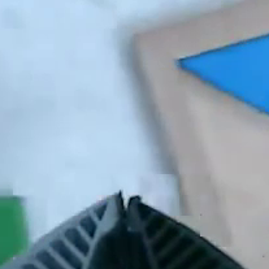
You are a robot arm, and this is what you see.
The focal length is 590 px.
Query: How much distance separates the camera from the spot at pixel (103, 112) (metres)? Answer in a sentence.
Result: The depth of the spot at pixel (103, 112) is 0.170m.
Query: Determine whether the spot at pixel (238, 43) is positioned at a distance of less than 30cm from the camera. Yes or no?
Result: Yes
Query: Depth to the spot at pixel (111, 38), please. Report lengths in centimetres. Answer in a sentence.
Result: The spot at pixel (111, 38) is at a depth of 16.4cm.
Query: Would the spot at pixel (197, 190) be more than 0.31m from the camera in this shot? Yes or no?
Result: No
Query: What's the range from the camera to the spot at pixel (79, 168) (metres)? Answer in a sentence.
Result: Seen from the camera, the spot at pixel (79, 168) lies at a depth of 0.175m.
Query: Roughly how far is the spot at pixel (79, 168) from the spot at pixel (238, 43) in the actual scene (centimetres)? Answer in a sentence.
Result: The real-world distance between the spot at pixel (79, 168) and the spot at pixel (238, 43) is approximately 5.9cm.
